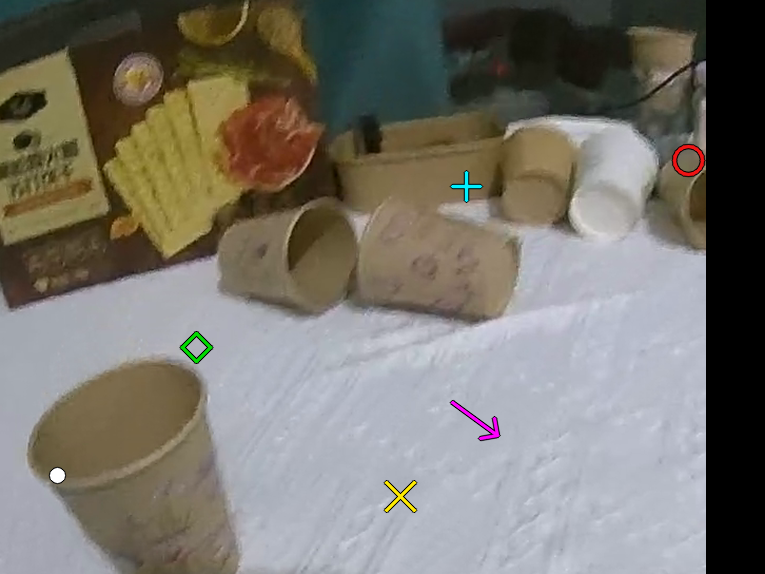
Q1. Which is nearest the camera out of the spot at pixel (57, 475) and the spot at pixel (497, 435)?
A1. the spot at pixel (57, 475)

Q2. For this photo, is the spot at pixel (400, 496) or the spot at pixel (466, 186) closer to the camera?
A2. the spot at pixel (400, 496)

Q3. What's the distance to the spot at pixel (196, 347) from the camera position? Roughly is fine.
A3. 44 centimeters

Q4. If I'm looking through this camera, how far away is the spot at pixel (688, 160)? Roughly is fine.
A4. 46 centimeters

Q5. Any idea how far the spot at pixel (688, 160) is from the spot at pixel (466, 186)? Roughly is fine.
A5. 20 centimeters

